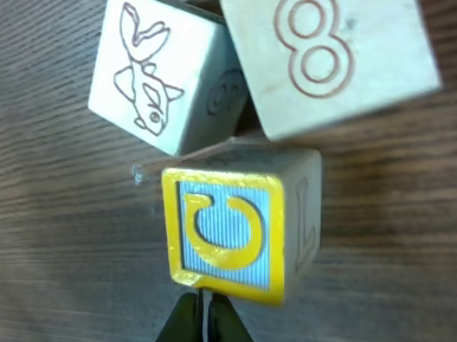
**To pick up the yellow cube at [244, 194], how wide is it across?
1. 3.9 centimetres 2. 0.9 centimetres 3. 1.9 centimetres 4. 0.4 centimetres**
1. 3.9 centimetres

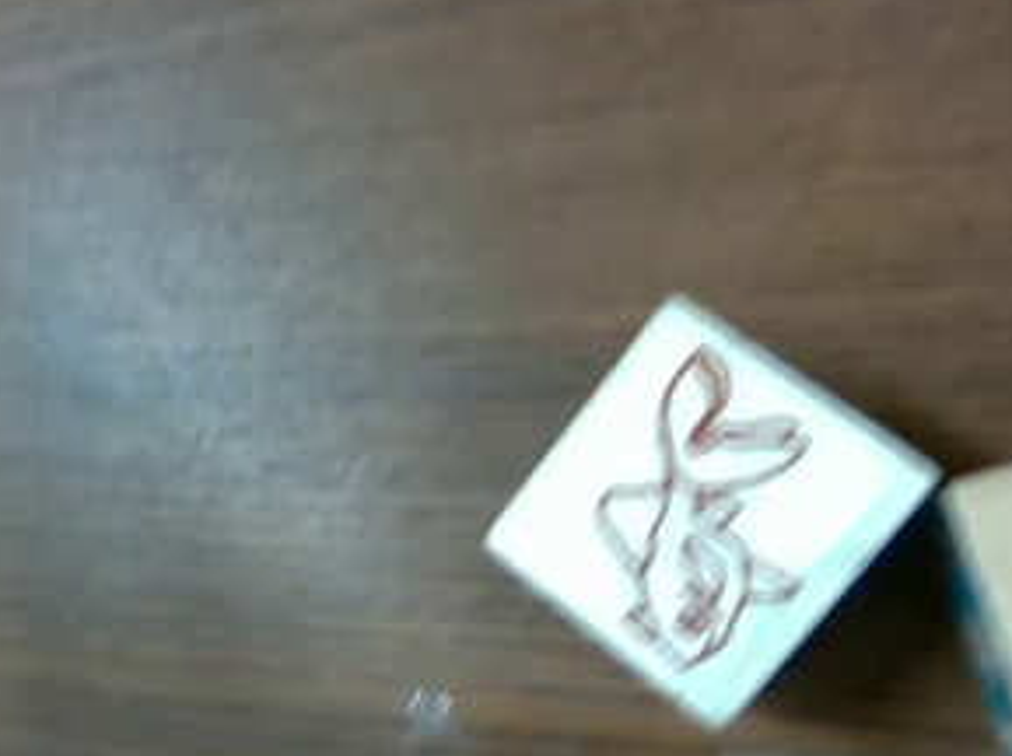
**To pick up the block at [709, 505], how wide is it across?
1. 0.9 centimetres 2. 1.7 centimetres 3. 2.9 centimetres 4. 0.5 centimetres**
3. 2.9 centimetres

